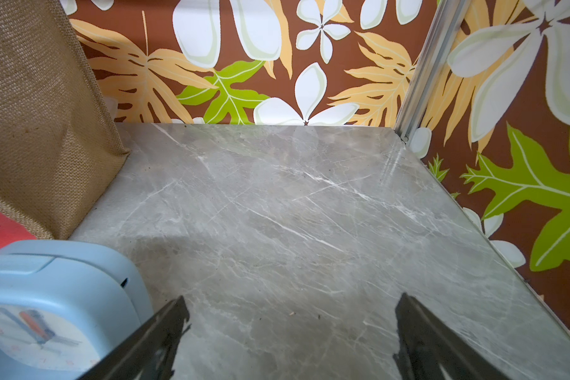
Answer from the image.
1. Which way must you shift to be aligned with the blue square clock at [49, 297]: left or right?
Left.
